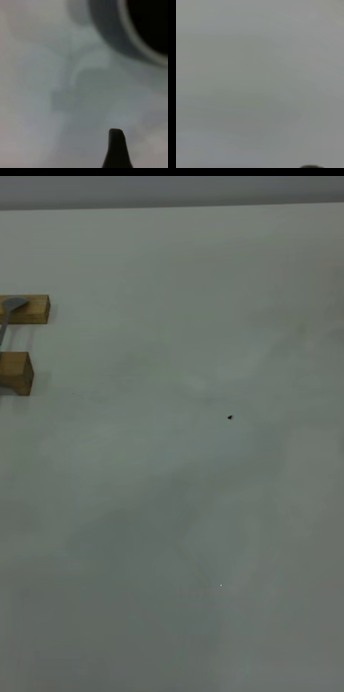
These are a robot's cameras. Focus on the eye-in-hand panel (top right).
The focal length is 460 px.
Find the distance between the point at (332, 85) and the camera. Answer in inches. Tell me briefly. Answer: The z-distance from the camera to the point at (332, 85) is 21.2 inches.
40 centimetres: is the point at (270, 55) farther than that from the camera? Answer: Yep
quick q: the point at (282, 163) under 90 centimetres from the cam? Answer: Yep
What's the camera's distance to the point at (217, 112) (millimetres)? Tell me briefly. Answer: The point at (217, 112) has a depth from the camera of 511 millimetres.
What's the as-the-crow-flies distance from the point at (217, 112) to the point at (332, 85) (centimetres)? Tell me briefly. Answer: distance from the point at (217, 112) to the point at (332, 85) is roughly 13.6 centimetres
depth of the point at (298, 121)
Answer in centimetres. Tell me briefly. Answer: The point at (298, 121) has a depth from the camera of 51.3 centimetres.
